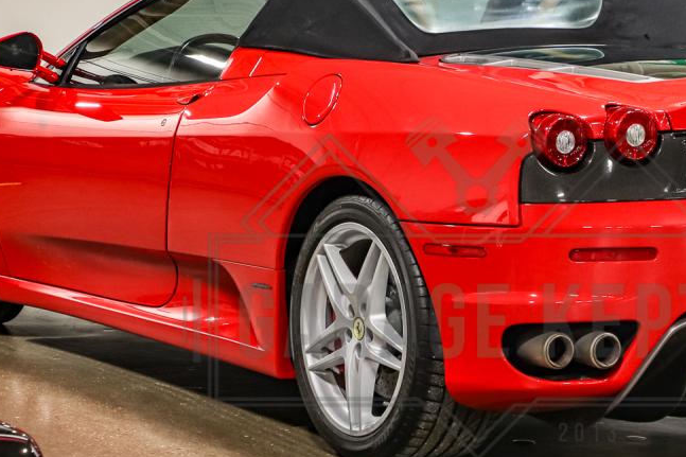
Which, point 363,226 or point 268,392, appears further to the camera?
point 268,392

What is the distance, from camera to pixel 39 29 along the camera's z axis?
11314 mm

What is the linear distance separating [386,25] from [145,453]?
1.19 metres

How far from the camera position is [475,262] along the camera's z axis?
3779 mm

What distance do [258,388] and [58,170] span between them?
854 millimetres

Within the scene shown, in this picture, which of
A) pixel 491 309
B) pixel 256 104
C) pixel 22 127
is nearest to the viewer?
pixel 491 309

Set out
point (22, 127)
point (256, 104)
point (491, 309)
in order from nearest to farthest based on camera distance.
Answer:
point (491, 309) < point (256, 104) < point (22, 127)

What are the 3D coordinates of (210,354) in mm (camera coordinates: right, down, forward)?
(-345, 330, 4730)

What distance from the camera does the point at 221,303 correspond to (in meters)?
4.68

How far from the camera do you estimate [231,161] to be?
14.7ft

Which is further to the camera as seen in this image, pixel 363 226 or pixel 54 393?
pixel 54 393

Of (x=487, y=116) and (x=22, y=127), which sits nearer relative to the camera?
(x=487, y=116)

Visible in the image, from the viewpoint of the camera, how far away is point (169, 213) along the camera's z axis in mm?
4719

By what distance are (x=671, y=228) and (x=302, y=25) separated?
1277 millimetres

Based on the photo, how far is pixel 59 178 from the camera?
5198 millimetres

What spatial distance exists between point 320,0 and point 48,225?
1221 mm

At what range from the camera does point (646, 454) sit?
4286 millimetres

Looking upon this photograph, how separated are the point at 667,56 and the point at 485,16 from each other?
1.67ft

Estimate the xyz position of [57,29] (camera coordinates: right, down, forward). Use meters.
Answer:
(-1.78, -1.25, 11.36)

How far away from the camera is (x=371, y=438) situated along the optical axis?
13.5 ft

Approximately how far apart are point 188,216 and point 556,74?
1.14m

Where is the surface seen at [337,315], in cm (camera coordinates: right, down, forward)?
(-1, 20, 421)

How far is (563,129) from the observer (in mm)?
3690
